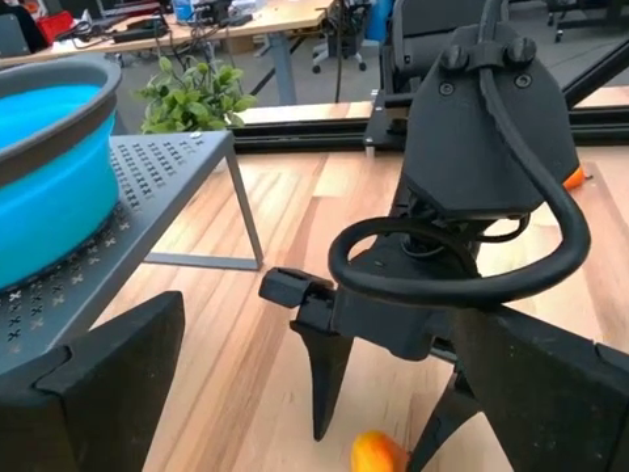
Measured from the camera, the surface at (180,34) is 1.83 m away.
The depth of the surface at (577,51) is 3.12 m.
In camera coordinates, the surface at (169,50) has a depth of 1.86 m.
Of the surface at (405,445) and the surface at (97,34), the one farther from the camera is the surface at (97,34).
The surface at (81,400) and the surface at (47,54) differ in depth, and the closer of them is the surface at (81,400).
A straight line from the surface at (81,400) to the surface at (47,54) would be 2.56 m long.
The surface at (180,34) and the surface at (169,50) are 0.08 m apart.
